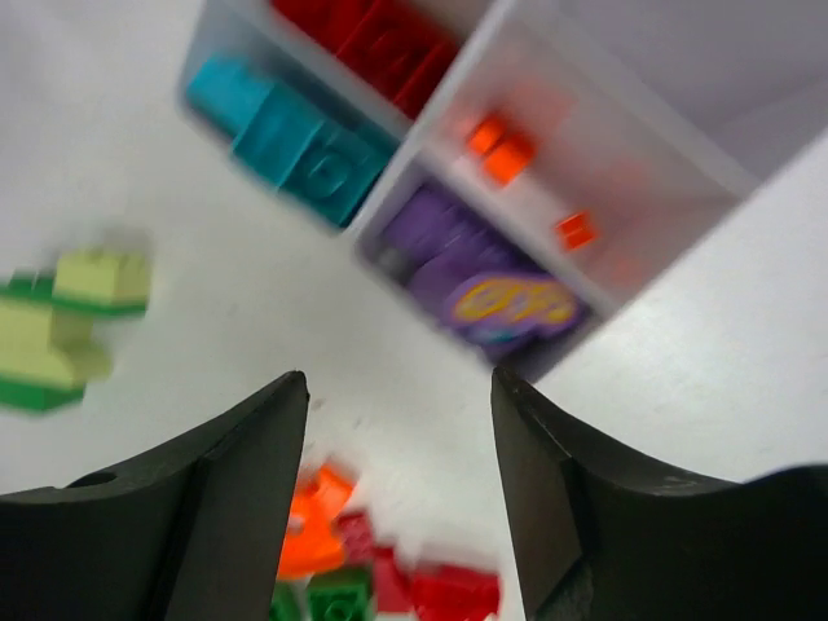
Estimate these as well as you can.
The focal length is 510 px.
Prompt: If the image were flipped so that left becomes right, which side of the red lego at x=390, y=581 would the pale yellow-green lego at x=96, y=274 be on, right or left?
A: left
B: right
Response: B

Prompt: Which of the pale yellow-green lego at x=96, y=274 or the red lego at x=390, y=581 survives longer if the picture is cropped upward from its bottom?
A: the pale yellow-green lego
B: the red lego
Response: A

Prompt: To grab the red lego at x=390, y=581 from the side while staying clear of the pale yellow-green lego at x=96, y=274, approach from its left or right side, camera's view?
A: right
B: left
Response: A

